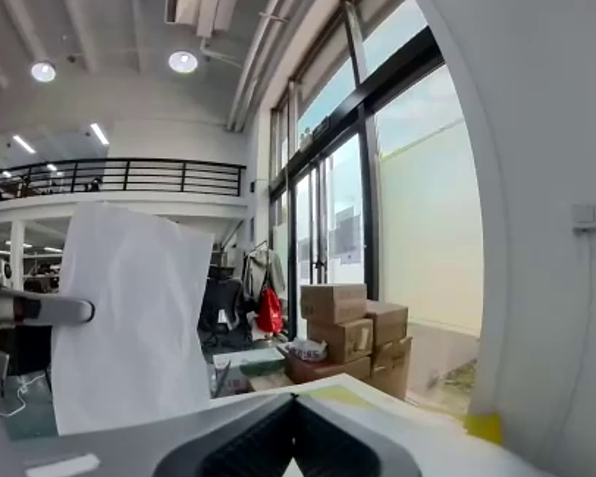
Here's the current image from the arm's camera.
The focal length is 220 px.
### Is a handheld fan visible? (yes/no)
No.

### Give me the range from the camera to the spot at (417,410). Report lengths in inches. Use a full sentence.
Looking through the camera, the spot at (417,410) is about 11.4 inches away.

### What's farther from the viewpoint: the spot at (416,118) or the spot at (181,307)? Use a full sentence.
Comparing the spot at (181,307) and the spot at (416,118), the more distant object is the spot at (416,118).

